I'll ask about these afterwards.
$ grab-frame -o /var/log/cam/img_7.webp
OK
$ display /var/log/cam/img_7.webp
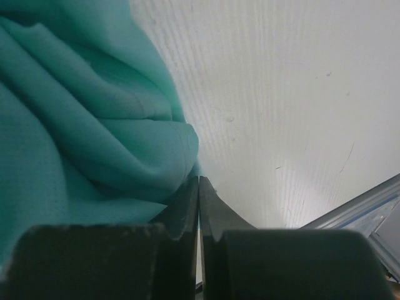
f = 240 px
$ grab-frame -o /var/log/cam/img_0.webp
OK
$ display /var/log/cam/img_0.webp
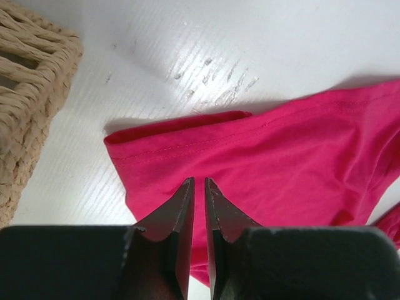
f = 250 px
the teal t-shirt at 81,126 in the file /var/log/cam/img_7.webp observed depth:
7.9 cm
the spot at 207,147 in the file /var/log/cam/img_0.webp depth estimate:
20.5 cm
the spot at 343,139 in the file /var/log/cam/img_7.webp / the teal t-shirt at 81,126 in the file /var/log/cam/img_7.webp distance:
22.0 cm
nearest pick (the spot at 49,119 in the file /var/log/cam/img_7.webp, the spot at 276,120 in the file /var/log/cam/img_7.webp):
the spot at 49,119 in the file /var/log/cam/img_7.webp
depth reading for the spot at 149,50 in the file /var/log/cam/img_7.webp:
9.2 cm
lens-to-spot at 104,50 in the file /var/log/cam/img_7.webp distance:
7.8 cm
